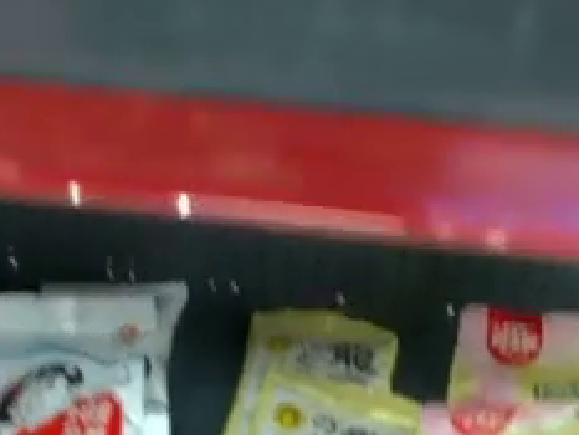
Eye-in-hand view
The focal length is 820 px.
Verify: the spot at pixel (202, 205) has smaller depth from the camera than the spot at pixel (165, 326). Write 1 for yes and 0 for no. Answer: 1
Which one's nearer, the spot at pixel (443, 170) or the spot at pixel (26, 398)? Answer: spot at pixel (443, 170)
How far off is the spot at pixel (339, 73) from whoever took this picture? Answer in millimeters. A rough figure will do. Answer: 287
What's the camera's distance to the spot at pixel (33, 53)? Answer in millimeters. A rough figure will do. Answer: 290
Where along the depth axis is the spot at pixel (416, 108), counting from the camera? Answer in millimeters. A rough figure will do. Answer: 268
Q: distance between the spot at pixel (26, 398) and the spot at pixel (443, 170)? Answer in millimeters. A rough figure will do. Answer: 464
